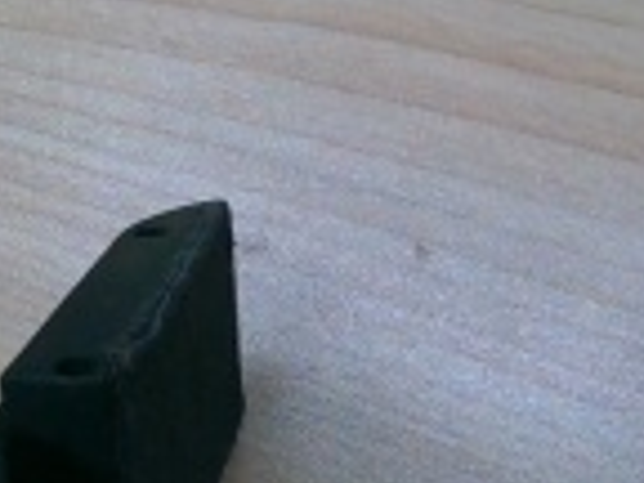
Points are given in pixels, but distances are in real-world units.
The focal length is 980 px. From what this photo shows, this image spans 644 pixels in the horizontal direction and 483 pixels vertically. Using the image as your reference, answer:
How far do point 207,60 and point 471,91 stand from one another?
0.035 m

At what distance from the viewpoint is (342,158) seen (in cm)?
12.2

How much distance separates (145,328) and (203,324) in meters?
0.012

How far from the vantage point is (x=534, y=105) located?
0.406 feet

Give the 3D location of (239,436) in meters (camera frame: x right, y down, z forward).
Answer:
(-0.009, 0.021, 0.106)

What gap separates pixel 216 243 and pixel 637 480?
0.050m

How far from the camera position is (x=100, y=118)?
5.06 inches

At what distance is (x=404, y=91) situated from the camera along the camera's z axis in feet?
0.416

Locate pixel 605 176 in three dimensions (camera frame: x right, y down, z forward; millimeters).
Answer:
(35, -8, 118)

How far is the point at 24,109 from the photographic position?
130 mm

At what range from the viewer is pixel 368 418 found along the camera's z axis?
0.345ft

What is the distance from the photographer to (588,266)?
4.39 inches

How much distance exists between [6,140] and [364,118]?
0.149 ft

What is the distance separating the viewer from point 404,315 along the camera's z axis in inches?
4.36

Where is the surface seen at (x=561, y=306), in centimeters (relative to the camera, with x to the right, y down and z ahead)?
(2.8, 0.7, 11.0)

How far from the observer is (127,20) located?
137mm

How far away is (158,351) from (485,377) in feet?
0.150
